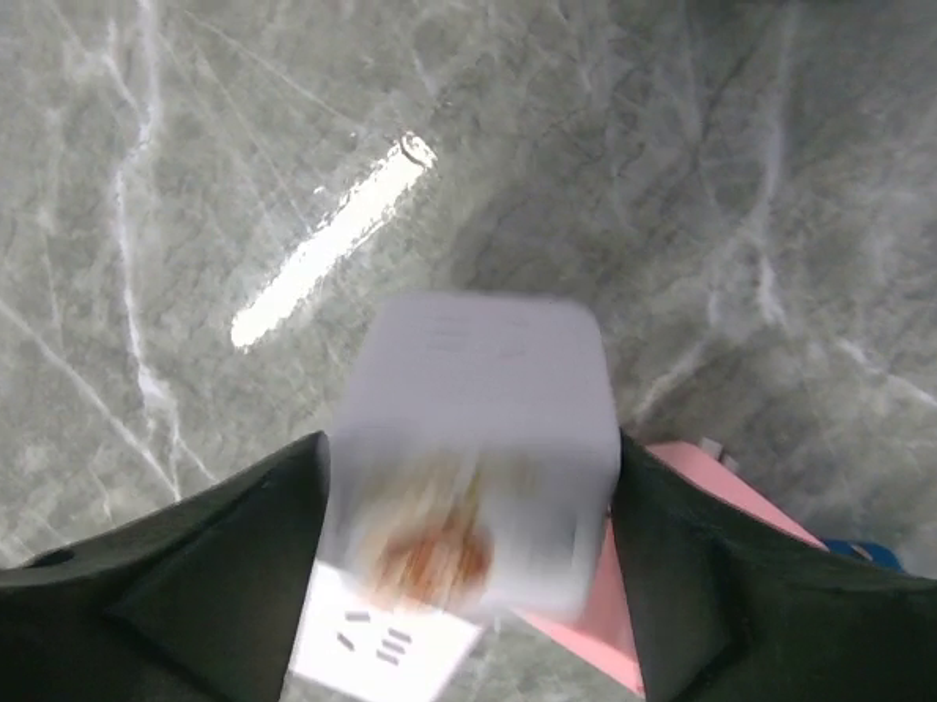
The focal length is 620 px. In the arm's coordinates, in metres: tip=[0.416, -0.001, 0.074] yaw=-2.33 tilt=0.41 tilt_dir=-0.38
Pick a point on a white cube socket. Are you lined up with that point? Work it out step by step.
White cube socket: pixel (466, 373)
Spot straight below the gripper: (465, 451)
Gap right in the image ~ 0.001 m
Gap up in the image ~ 0.021 m
Image right, in the arm's axes = (cos(yaw), sin(yaw)) = (cos(-2.33), sin(-2.33)) = (-0.688, -0.725)
Image up, in the arm's axes = (-sin(yaw), cos(yaw)) = (0.725, -0.688)
Move = gap right * image right + gap up * image up = 0.001 * (-0.688, -0.725) + 0.021 * (0.725, -0.688) = (0.015, -0.015) m
Target = tip + move = (0.416, -0.001) + (0.015, -0.015) = (0.431, -0.016) m
Distance to move = sqrt(0.015**2 + (-0.015)**2) = 0.021 m
Lined up (within 0.02 m)? 0.021 >= 0.02, so no
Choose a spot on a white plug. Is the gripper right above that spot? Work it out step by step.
White plug: pixel (392, 660)
Spot straight below the gripper: (465, 451)
Gap right in the image ~ -0.026 m
Gap up in the image ~ -0.086 m
Image right, in the arm's axes = (cos(yaw), sin(yaw)) = (cos(-2.33), sin(-2.33)) = (-0.688, -0.725)
Image up, in the arm's axes = (-sin(yaw), cos(yaw)) = (0.725, -0.688)
Move = gap right * image right + gap up * image up = -0.026 * (-0.688, -0.725) + (-0.086) * (0.725, -0.688) = (-0.044, 0.078) m
Target = tip + move = (0.416, -0.001) + (-0.044, 0.078) = (0.372, 0.077) m
Distance to move = sqrt((-0.044)**2 + 0.078**2) = 0.090 m
Lined up (within 0.02 m)? 0.090 >= 0.02, so no
